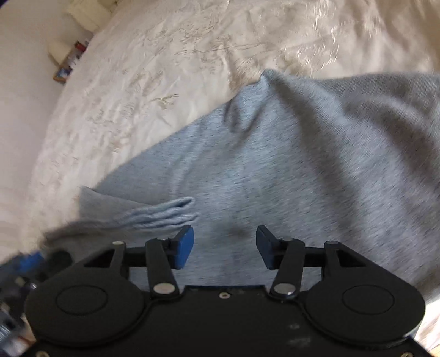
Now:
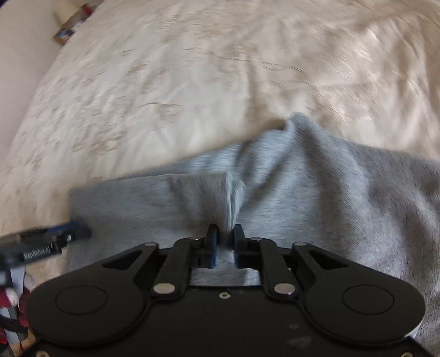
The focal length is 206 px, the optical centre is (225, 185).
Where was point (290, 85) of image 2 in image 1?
[261, 55]
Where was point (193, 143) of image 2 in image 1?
[190, 117]
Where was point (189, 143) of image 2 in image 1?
[187, 119]
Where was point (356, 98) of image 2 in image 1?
[319, 49]
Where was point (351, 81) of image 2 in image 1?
[312, 38]
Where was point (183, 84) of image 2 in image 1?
[176, 80]
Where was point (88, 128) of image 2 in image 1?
[102, 137]
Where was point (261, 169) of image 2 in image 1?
[245, 116]
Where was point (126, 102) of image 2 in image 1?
[132, 107]
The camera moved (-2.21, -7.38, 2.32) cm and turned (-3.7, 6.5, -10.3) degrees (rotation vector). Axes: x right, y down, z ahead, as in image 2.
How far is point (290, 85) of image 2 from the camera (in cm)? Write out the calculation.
Match in image 1: (261, 55)
Lens distortion: too large to triangulate
Depth ≈ 23.0 cm
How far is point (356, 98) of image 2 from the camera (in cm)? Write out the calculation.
Match in image 1: (319, 49)
Lens distortion: too large to triangulate
Depth ≈ 19.7 cm
